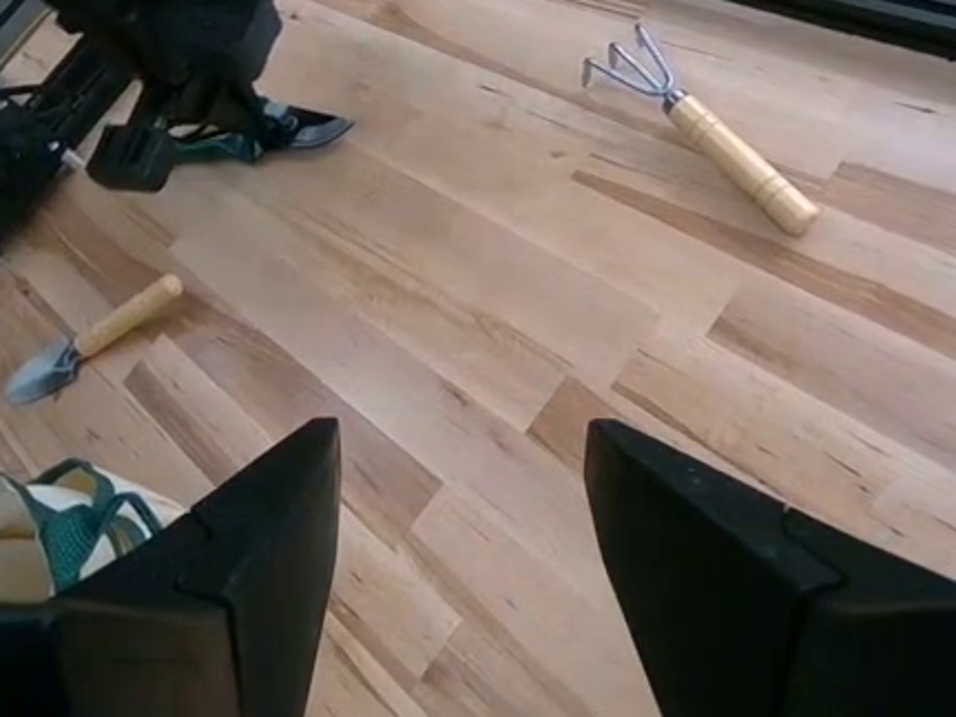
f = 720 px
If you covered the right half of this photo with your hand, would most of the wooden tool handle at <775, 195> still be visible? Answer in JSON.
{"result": "no"}

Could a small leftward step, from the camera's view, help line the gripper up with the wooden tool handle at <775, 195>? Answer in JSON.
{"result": "no"}

